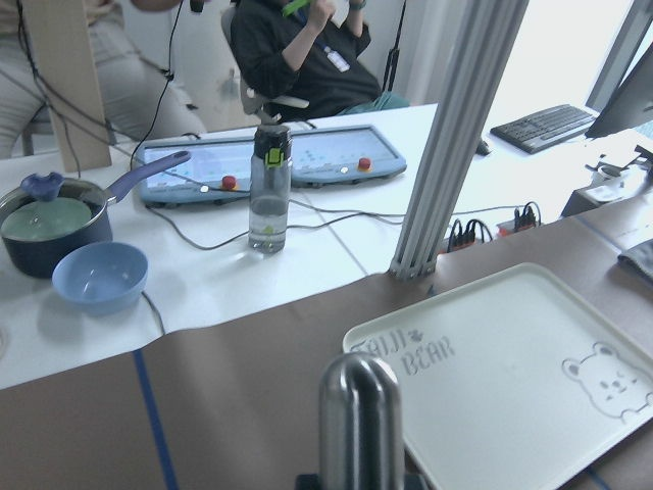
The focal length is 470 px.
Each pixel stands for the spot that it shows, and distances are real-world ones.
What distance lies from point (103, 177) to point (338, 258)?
0.542 meters

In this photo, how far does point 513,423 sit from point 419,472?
136mm

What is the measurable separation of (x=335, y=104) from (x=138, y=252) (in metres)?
1.262

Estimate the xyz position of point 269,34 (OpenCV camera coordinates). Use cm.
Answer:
(-21.0, -78.3, 174.0)

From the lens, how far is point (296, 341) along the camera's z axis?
600 mm

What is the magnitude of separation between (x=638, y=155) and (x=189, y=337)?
1369 millimetres

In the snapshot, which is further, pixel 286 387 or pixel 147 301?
pixel 147 301

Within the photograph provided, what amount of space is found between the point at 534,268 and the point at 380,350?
324 millimetres

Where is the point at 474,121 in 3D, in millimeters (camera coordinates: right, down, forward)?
(179, -153, 576)

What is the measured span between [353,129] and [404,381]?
853 mm

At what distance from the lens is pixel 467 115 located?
56.4 centimetres

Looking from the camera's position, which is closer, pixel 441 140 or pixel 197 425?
pixel 197 425

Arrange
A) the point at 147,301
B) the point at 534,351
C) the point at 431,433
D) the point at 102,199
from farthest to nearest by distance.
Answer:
1. the point at 102,199
2. the point at 147,301
3. the point at 534,351
4. the point at 431,433

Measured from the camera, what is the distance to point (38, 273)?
0.770 m

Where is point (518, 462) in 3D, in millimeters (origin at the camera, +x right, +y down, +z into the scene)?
(206, 231, 508)

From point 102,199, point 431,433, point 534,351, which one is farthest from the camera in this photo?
point 102,199

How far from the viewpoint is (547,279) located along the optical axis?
754mm

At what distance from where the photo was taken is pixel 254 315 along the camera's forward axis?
62.6 cm

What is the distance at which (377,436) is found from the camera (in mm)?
119

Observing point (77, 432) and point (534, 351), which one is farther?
point (534, 351)

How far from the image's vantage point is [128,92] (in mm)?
1235

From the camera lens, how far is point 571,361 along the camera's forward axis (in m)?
0.630

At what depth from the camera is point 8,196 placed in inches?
31.16
